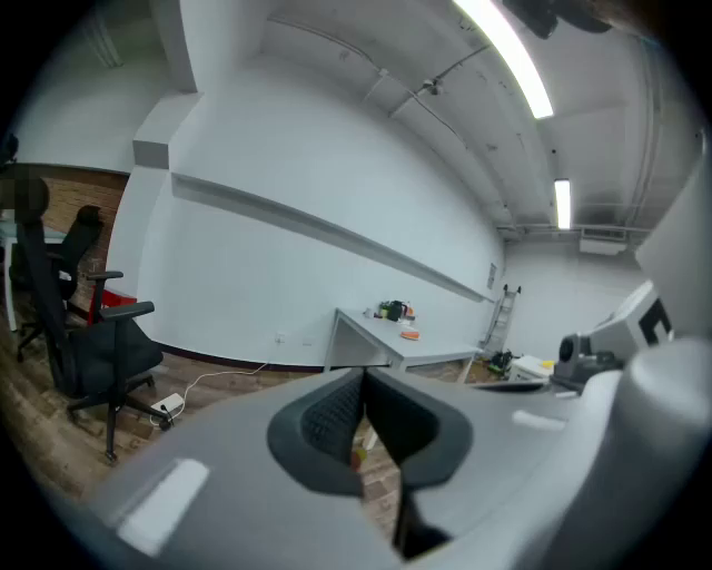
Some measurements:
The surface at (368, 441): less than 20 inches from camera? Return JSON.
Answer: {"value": false}
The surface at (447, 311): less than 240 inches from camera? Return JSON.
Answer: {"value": true}
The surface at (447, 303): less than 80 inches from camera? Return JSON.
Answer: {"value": false}
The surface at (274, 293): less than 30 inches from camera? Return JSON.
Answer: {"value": false}
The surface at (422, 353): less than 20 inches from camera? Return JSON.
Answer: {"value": false}
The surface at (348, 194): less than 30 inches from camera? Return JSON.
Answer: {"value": false}
